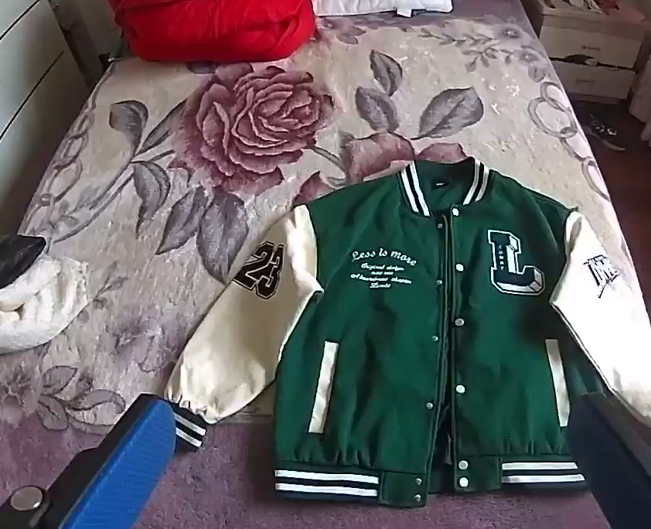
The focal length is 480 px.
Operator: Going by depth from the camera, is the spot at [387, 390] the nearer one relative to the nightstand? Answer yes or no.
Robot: yes
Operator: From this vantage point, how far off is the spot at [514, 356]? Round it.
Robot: It's about 0.66m away.
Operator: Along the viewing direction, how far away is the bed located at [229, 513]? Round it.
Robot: It's roughly 0.60m from the lens.
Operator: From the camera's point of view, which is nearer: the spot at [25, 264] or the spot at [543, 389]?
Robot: The nearer one is the spot at [543, 389].
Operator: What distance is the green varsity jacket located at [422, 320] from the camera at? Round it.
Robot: It's roughly 0.72m from the lens.
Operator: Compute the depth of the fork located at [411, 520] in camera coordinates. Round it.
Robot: There isn't a fork in this view.
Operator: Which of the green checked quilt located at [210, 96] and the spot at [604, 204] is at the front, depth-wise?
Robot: I can't see the green checked quilt here.
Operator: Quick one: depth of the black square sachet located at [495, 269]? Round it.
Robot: I can't answer that: there isn't a black square sachet in the photo.
